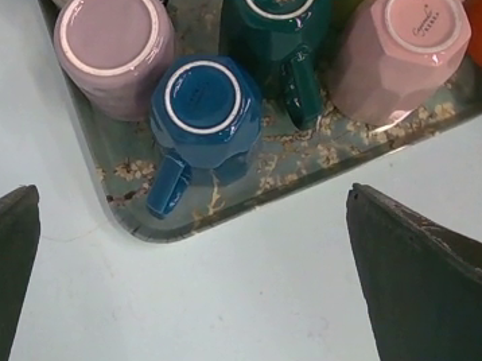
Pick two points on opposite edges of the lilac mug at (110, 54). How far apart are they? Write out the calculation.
Actual span ≈ 8.2 cm
Opposite edges: (79, 86), (162, 4)
Span in pixels = √((162 - 79)² + (86 - 4)²) = 117 px
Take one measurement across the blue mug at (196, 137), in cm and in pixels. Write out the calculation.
Actual span ≈ 6.8 cm
Opposite edges: (155, 135), (259, 140)
Span in pixels = √((259 - 155)² + (140 - 135)²) = 104 px
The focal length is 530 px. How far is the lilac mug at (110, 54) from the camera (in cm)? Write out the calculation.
Distance from the camera = focal length × actual span / span in pixels = 530 × 8.2 / 117 = 37.1 cm
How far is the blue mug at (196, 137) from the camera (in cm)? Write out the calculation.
Distance from the camera = focal length × actual span / span in pixels = 530 × 6.8 / 104 = 34.7 cm
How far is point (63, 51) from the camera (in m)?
0.367
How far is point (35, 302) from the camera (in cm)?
41.3
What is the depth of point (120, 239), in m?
0.421
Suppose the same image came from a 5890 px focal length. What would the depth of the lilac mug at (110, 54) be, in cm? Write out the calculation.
Distance from the camera = focal length × actual span / span in pixels = 5890 × 8.2 / 117 = 412.8 cm
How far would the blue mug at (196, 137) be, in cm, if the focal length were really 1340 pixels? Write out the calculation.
Distance from the camera = focal length × actual span / span in pixels = 1340 × 6.8 / 104 = 87.6 cm
